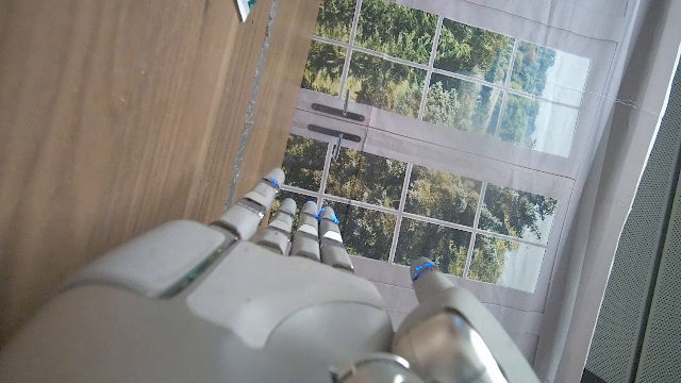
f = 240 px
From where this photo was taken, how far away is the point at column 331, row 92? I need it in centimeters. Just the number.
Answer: 55.4
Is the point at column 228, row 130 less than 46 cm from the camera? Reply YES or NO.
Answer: YES.
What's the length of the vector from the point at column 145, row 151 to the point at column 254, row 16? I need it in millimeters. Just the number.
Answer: 179
